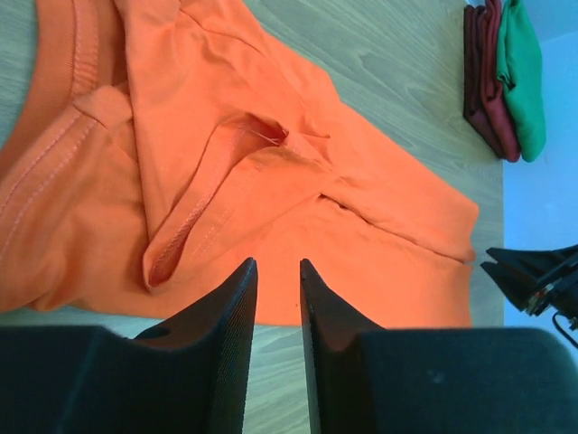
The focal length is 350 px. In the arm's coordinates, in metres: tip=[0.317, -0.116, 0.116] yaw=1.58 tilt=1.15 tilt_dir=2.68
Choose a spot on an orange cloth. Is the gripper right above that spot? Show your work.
Orange cloth: at (177, 151)
Spot straight below the gripper: (179, 261)
Offset right in the image ~ -0.004 m
Offset up in the image ~ 0.064 m
Image right, in the arm's axes = (cos(yaw), sin(yaw)) = (cos(1.58), sin(1.58)) = (-0.009, 1.000)
Image up, in the arm's axes = (-sin(yaw), cos(yaw)) = (-1.000, -0.009)
Move = offset right * image right + offset up * image up = -0.004 * (-0.009, 1.000) + 0.064 * (-1.000, -0.009) = (-0.064, -0.005) m
Goal = tip + move = (0.317, -0.116) + (-0.064, -0.005) = (0.253, -0.121) m
Distance to move = sqrt((-0.064)**2 + (-0.005)**2) = 0.064 m
Lined up (within 0.02 m)? 0.064 >= 0.02, so no
